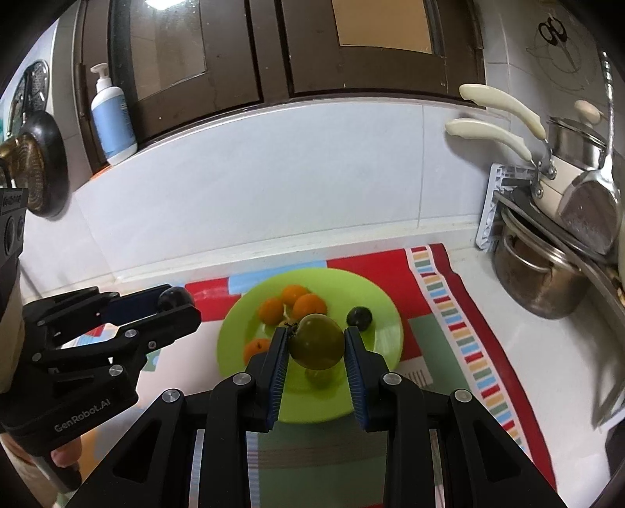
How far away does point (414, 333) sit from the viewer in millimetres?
267

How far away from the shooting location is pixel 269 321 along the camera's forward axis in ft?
0.947

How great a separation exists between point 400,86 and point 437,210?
0.697 ft

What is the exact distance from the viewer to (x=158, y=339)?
0.105 m

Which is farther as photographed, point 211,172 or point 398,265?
point 398,265

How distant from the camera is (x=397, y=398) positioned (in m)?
0.065

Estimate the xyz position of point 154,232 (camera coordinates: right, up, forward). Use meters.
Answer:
(-0.263, 0.059, 0.325)

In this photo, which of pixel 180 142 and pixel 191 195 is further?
pixel 191 195

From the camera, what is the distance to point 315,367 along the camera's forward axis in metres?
0.109

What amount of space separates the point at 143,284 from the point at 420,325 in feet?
1.520

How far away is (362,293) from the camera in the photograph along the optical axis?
0.309 meters

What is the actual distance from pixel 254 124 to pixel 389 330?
0.295 metres

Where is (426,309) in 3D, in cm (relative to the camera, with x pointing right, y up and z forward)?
(14.7, -5.4, 29.2)

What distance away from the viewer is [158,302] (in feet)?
0.441

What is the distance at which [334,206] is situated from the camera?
1.103ft

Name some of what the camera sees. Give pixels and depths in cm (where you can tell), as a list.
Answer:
- green fruit (317, 344): 10.7 cm
- cabinet doors (219, 51)
- plate (385, 313): 27.5 cm
- matt printed cloth (465, 344): 24.0 cm

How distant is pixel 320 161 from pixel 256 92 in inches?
5.97

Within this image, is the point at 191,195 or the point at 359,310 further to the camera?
the point at 191,195
